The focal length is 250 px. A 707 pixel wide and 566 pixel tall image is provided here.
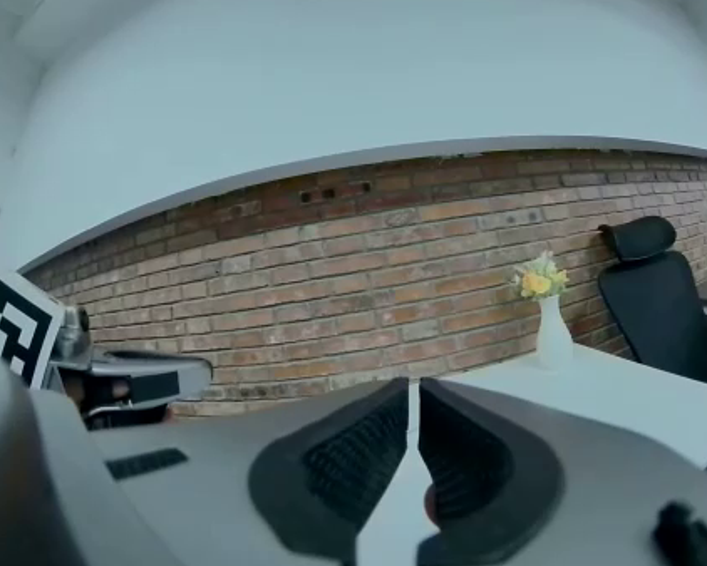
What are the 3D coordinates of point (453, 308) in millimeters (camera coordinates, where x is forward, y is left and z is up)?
(739, -303, -85)

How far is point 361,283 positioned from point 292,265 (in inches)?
8.90

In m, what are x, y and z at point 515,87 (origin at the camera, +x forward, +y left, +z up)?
(0.560, -0.491, 0.630)

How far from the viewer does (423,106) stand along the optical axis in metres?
0.607

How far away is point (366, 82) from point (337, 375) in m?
0.904

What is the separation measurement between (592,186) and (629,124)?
0.305 metres

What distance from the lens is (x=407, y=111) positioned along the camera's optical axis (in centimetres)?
61.4

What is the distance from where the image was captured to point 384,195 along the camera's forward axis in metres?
0.768

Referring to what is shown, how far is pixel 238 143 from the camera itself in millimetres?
685

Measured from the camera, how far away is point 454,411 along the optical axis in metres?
0.078

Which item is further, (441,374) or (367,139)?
(441,374)

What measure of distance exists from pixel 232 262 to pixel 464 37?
1.120 meters

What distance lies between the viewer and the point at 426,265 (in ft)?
2.464

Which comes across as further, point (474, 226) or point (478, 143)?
point (474, 226)

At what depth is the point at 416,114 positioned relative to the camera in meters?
0.610

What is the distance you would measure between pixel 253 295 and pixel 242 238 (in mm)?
192

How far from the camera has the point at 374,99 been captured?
2.058ft

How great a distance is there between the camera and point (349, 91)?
638 millimetres

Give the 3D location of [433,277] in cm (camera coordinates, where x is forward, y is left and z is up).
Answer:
(74.8, -24.2, 1.6)

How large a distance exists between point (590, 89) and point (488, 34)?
17.56 inches
